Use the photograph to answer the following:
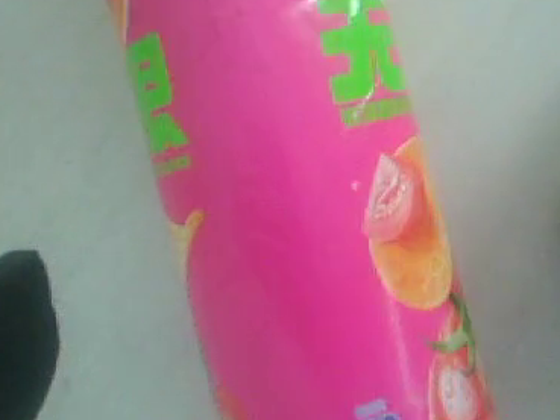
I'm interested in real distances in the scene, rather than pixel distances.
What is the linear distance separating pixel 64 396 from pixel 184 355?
1.51 inches

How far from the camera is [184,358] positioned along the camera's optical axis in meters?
0.23

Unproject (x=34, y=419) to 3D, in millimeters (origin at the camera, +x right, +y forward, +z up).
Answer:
(-34, 109, -29)

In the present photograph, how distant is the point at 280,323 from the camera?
158 millimetres

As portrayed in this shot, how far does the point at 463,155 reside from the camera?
0.21 m

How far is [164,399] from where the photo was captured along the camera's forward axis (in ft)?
0.76

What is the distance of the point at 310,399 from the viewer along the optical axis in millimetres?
158

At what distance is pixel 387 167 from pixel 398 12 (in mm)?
74

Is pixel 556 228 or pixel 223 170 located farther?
pixel 556 228

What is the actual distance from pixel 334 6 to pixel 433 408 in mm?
89

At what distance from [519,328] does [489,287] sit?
14 mm

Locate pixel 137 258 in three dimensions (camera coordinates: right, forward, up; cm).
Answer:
(-4.3, 23.0, -1.4)

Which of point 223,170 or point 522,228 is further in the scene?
point 522,228

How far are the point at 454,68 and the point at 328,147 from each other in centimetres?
7.5

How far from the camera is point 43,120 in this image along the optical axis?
234mm

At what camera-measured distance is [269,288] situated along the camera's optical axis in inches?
6.21

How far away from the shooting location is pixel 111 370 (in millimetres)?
233

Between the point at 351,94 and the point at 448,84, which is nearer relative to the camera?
the point at 351,94

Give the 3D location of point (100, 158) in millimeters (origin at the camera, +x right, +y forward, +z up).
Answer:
(-54, 231, 16)

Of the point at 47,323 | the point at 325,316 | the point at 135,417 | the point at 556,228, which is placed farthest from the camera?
the point at 135,417

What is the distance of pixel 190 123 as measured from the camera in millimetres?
161

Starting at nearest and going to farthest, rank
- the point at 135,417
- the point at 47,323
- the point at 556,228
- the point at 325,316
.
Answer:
the point at 47,323, the point at 325,316, the point at 556,228, the point at 135,417

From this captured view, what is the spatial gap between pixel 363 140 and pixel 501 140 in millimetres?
70
